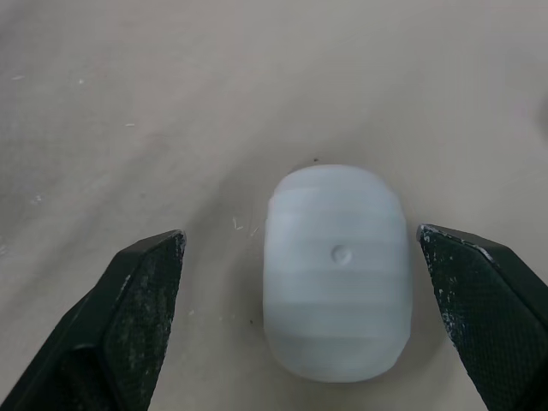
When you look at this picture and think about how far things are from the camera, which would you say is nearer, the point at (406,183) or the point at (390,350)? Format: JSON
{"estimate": "point at (390,350)"}

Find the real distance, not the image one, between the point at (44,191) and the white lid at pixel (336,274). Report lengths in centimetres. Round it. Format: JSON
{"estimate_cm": 11}

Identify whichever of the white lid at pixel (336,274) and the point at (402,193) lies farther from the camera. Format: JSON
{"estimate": "point at (402,193)"}

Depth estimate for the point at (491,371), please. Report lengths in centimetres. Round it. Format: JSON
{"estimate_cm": 7}

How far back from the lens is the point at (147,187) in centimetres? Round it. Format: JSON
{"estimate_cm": 12}

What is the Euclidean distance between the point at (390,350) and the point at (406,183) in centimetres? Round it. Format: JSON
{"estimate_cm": 5}

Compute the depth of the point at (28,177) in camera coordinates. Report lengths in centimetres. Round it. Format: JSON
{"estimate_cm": 12}

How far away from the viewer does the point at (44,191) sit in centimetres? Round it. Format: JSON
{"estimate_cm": 12}

